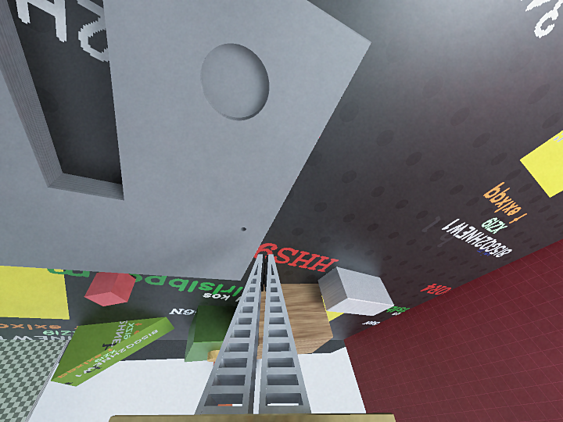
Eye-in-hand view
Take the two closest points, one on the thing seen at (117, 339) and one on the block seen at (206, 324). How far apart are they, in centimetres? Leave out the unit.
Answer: 2
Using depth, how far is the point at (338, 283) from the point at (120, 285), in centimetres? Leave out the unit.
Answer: 22
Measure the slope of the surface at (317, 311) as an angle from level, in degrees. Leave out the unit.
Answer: 90
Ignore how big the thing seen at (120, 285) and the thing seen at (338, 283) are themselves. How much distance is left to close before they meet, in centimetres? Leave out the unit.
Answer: 20
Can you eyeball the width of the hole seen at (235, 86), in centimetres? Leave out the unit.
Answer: 3
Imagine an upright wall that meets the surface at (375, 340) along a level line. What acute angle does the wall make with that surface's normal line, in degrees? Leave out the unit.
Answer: 90
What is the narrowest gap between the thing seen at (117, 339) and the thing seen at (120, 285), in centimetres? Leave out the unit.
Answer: 10
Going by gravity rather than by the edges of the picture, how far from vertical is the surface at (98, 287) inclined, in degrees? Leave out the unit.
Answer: 0
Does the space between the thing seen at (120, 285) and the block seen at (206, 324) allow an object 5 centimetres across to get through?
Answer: Yes
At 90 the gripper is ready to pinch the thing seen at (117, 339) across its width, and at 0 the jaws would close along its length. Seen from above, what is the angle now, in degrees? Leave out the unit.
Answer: 7
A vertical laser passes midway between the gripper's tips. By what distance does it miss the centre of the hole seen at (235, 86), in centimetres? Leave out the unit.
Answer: 10
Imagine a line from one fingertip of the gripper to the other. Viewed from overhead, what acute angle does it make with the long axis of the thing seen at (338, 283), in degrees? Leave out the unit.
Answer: 33
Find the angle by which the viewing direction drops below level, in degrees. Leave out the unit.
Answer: 44
